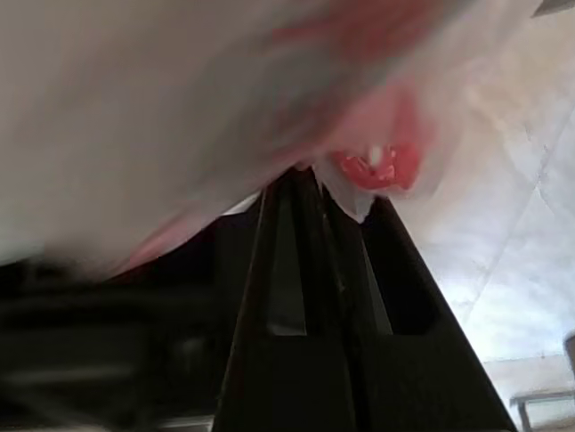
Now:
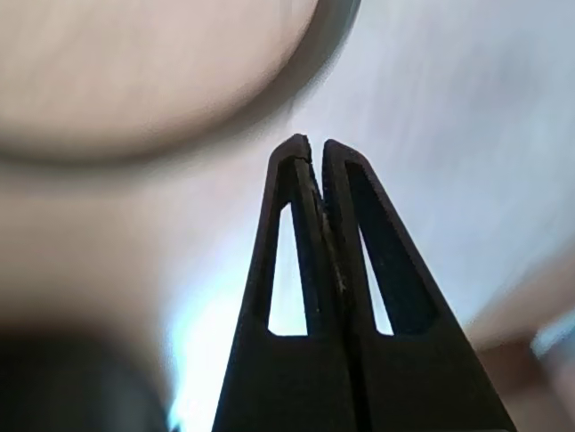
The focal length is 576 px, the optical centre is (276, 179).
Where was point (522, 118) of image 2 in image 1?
out of view
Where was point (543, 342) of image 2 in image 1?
out of view
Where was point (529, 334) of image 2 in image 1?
out of view
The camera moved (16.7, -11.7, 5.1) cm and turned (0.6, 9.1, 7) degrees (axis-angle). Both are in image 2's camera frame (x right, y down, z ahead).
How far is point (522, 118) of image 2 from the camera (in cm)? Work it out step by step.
Same point in image 1: out of view, so can't triangulate
Depth by eye ≈ 46.2 cm
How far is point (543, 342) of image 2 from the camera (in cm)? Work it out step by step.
Same point in image 1: out of view, so can't triangulate
Depth by eye ≈ 95.4 cm
